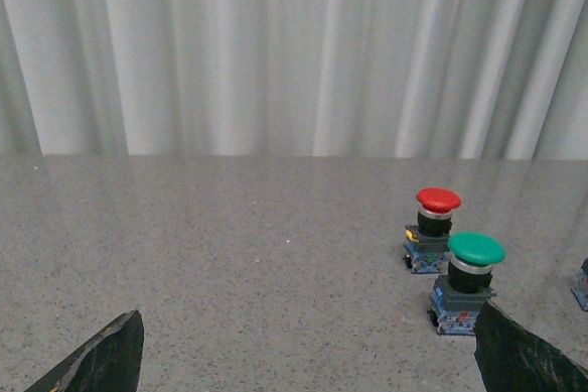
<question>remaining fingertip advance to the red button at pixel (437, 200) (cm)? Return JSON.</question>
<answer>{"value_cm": 24.1}</answer>
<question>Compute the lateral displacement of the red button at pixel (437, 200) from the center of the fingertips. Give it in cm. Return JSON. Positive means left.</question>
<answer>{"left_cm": -14.1}</answer>
